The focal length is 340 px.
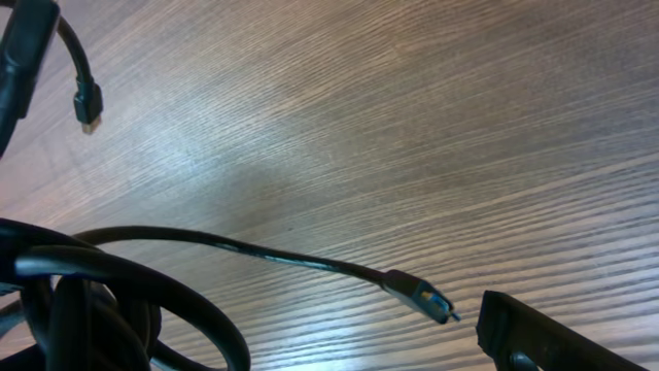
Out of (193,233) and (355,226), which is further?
(193,233)

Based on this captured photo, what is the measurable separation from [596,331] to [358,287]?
0.174 m

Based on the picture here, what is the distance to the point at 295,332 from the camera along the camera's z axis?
316 millimetres

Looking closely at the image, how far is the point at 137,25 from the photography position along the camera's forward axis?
0.321 m

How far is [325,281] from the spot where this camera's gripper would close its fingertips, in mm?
210

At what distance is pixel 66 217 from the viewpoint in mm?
394

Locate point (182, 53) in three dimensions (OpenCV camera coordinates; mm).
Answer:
(-134, -123, 309)

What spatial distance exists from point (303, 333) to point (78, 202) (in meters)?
0.298

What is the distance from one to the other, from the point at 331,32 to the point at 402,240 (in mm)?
176

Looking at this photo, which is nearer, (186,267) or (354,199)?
(354,199)

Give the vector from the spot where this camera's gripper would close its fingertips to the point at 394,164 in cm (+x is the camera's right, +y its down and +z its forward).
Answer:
(5.4, -5.1, 16.8)

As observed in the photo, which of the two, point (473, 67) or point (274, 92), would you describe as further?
point (274, 92)

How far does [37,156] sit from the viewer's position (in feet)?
1.291

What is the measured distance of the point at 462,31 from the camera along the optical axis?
23.4 centimetres

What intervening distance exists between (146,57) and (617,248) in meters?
0.421

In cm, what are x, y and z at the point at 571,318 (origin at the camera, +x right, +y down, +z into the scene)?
(17.9, 9.7, 24.0)

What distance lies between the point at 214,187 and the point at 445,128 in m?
0.213

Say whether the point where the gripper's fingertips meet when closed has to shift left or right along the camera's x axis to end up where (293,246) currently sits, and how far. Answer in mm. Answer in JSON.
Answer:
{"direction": "left", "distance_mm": 29}

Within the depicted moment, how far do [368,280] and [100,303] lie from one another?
0.745 ft

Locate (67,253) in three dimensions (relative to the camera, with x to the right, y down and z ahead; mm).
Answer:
(-63, 17, 80)

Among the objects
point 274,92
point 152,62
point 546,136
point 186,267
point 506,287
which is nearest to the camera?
point 546,136

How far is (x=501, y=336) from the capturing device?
0.086 meters

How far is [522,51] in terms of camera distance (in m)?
0.225

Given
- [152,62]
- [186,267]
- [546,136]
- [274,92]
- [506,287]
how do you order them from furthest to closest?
1. [186,267]
2. [152,62]
3. [274,92]
4. [506,287]
5. [546,136]

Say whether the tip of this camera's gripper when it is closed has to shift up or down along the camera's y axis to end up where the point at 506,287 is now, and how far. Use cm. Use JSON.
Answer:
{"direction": "down", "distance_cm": 4.2}

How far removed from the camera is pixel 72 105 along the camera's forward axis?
36.4 cm

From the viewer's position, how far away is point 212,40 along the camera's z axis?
0.298 m
